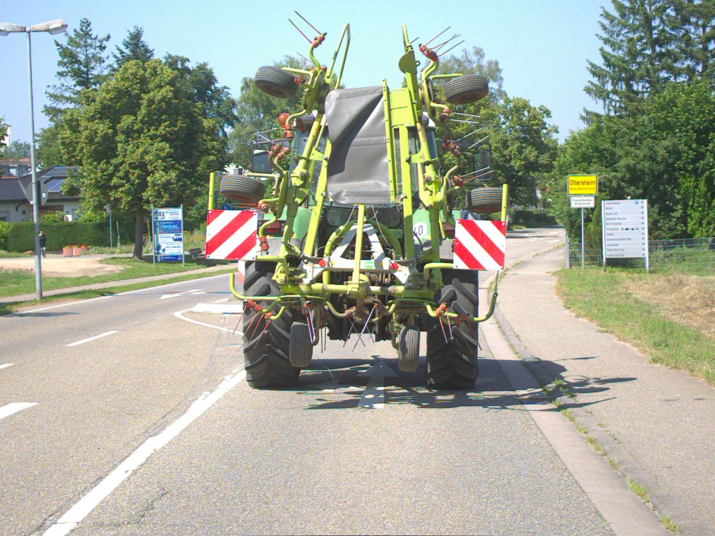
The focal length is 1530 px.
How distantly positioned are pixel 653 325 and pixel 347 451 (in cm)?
1376

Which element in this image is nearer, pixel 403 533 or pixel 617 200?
pixel 403 533

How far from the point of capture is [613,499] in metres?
9.03

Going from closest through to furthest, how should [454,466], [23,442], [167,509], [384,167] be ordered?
[167,509]
[454,466]
[23,442]
[384,167]

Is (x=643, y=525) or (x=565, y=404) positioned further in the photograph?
(x=565, y=404)

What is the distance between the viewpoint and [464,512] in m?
8.61

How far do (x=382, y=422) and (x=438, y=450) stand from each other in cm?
168

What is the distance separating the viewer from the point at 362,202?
1241cm

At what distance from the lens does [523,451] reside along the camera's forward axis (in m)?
11.0

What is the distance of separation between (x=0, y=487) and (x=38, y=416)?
12.1ft

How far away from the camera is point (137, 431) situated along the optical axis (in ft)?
39.6

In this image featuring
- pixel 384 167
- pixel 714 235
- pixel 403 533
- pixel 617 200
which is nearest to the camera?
pixel 403 533

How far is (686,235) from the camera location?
5378 centimetres

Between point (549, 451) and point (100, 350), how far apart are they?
10.3 metres

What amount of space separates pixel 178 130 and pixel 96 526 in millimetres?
65004

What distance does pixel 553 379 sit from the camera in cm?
1636

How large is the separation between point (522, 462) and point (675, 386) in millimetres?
4888

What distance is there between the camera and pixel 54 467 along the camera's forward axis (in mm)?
10200

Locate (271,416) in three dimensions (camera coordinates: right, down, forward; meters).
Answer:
(-0.74, 1.27, 13.20)

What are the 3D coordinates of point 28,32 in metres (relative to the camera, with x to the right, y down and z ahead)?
(-7.51, -5.33, 34.94)

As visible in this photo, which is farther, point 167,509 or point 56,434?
point 56,434

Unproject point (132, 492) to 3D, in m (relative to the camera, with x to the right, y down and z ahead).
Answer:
(-1.36, 1.35, 9.26)

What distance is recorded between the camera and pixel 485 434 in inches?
472
